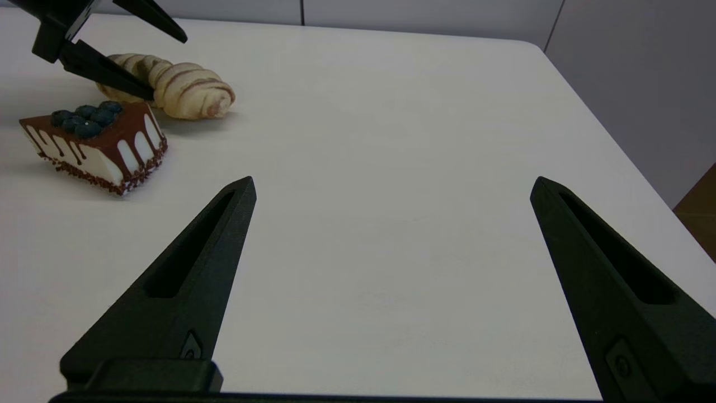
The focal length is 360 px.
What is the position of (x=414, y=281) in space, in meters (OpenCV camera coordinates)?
(0.045, 0.062, 0.288)

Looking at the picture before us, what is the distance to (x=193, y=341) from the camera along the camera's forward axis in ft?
0.27

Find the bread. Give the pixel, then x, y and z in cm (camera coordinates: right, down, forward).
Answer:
(188, 93), at (-18.1, -11.7, 38.1)

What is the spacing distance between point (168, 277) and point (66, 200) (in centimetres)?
32.7

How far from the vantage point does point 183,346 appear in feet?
0.26

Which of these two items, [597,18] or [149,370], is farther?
[597,18]

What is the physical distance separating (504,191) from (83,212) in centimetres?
39.6

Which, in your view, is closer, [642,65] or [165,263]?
[165,263]

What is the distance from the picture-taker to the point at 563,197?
11.5cm

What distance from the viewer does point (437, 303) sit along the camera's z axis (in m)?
0.28

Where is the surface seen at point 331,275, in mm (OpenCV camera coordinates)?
(-22, 57, 288)

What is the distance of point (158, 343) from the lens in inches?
2.79

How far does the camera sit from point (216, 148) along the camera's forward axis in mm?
388

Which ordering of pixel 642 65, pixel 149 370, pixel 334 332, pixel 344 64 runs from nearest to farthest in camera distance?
pixel 149 370 < pixel 334 332 < pixel 344 64 < pixel 642 65

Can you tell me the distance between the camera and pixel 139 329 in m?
0.07

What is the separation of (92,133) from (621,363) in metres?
0.38

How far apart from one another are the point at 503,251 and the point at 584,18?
519mm

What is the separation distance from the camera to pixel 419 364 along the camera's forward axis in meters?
0.24
